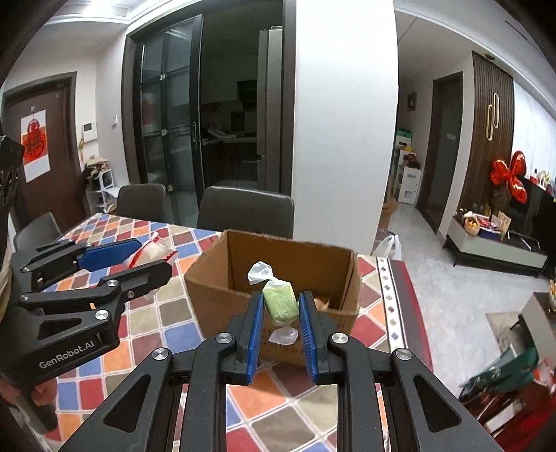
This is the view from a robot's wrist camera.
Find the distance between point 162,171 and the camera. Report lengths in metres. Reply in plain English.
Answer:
The scene depth at point 162,171 is 1.62 m.
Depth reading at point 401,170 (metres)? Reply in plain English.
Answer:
In this image, the depth of point 401,170 is roughly 2.93 m.
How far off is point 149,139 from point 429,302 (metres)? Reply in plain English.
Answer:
The vector from point 429,302 to point 149,139 has a length of 2.66 m.
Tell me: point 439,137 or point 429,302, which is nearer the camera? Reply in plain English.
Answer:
From the camera's viewpoint, the closer of point 439,137 and point 429,302 is point 429,302.
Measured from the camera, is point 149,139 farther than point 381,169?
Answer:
yes
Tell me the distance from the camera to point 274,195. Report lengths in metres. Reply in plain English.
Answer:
The distance from the camera to point 274,195 comes out to 0.69 m.
